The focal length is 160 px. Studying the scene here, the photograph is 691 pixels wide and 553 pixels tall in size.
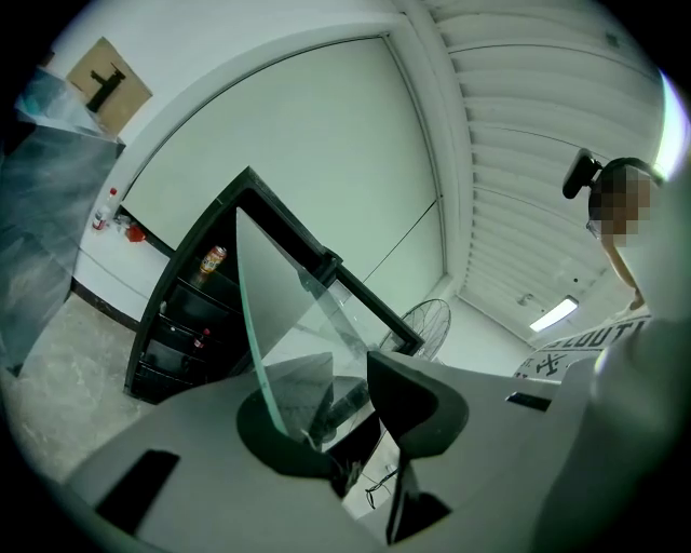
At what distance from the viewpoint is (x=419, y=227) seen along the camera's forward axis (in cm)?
163.5

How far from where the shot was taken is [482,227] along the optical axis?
1.664 meters

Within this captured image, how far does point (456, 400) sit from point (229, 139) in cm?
96.6

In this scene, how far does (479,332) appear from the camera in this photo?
242.7cm

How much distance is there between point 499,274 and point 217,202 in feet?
9.912

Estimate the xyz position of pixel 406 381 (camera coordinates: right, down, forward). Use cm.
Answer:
(2.7, 4.8, 6.3)

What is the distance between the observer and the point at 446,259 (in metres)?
2.346

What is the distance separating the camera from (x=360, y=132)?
31.99 inches

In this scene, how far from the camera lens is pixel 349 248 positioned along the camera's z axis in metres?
1.210

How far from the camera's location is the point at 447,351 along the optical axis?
8.201 ft

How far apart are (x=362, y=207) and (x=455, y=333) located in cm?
288.3

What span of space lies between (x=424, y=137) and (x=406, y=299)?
1882 millimetres

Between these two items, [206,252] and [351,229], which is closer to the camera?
[206,252]

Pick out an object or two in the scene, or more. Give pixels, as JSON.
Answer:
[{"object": "pane", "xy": [289, 324]}]

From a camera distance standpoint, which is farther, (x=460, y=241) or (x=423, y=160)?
(x=460, y=241)

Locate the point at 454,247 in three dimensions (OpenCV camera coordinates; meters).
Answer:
(1.524, -0.378, 2.063)

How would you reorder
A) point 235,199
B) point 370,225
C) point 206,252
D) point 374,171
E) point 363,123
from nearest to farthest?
point 235,199
point 206,252
point 363,123
point 374,171
point 370,225

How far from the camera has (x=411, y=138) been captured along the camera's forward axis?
1.058 meters
